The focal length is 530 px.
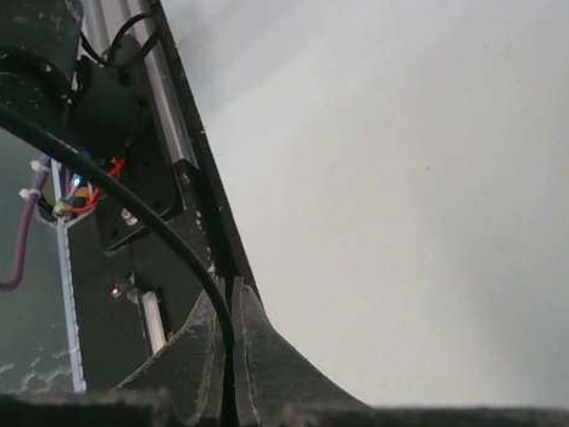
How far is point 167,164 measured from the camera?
0.376 metres

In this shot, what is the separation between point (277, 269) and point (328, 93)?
0.119 m

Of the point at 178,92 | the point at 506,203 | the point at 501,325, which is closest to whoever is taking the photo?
the point at 501,325

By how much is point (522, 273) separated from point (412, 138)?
9.5cm

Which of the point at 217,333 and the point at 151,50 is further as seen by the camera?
the point at 151,50

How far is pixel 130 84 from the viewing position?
43.1 centimetres

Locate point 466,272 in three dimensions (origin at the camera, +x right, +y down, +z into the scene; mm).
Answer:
(87, 29, 261)

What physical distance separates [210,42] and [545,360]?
32.2cm

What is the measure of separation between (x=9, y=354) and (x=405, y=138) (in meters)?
0.329

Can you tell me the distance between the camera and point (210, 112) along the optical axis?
0.388 m

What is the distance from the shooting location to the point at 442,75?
0.310 metres

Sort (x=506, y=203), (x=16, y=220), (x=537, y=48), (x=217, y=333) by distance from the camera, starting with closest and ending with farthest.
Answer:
1. (x=217, y=333)
2. (x=506, y=203)
3. (x=537, y=48)
4. (x=16, y=220)

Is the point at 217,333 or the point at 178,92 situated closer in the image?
the point at 217,333

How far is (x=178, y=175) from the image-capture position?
1.212 feet

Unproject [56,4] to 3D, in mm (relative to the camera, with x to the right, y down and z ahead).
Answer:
(-140, -128, 314)

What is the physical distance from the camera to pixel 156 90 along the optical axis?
16.24 inches

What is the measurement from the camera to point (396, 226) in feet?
0.941

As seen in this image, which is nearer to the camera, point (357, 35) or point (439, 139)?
point (439, 139)

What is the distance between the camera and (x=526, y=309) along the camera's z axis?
0.798 ft

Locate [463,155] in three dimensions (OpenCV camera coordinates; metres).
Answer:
(0.092, -0.030, 0.285)

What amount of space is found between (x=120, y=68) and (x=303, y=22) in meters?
0.164

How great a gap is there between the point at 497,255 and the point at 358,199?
8.0cm

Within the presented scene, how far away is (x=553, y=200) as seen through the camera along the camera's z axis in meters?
0.257
